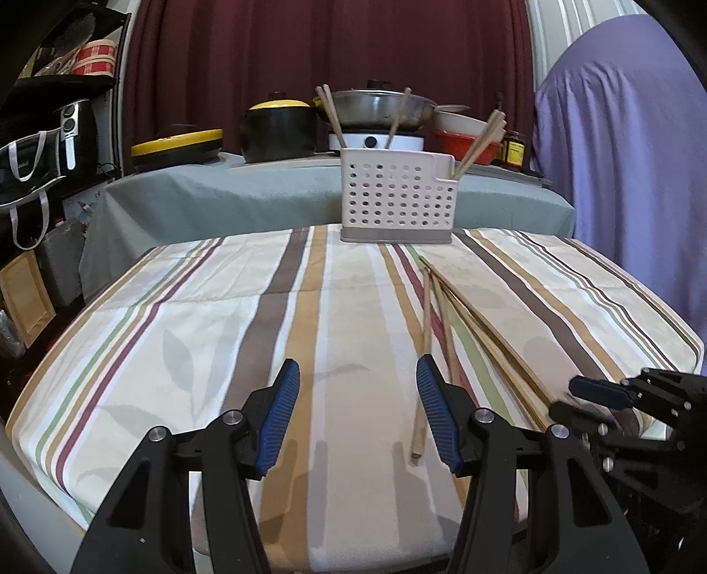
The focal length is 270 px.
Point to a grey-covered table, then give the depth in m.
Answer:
(221, 190), 0.500 m

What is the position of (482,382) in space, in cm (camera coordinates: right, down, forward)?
(9.3, 6.3, 17.8)

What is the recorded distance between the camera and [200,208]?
51.2 cm

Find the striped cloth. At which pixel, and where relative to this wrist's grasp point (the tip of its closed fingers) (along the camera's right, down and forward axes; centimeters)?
(177, 318), offset (-18.4, -1.2, 10.3)

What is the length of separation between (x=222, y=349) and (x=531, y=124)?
1214 mm

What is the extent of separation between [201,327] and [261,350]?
0.074 metres

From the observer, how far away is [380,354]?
0.674ft

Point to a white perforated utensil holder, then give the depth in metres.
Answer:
(396, 194), 0.380 metres

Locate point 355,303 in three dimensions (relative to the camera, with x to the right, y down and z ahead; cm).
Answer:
(-0.1, 0.6, 26.7)

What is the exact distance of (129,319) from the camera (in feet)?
0.745

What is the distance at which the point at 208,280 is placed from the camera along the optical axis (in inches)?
12.11

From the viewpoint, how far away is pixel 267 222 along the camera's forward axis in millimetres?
535

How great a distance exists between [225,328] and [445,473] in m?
0.211

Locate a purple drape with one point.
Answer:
(628, 155)

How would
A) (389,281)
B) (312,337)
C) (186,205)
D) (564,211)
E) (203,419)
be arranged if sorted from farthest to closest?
1. (564,211)
2. (186,205)
3. (389,281)
4. (312,337)
5. (203,419)

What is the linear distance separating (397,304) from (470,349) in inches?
3.40

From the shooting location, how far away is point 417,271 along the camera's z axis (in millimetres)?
333

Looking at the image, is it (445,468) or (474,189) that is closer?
(445,468)

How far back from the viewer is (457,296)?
0.278m

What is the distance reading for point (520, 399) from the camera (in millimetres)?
160

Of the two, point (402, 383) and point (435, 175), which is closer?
point (402, 383)
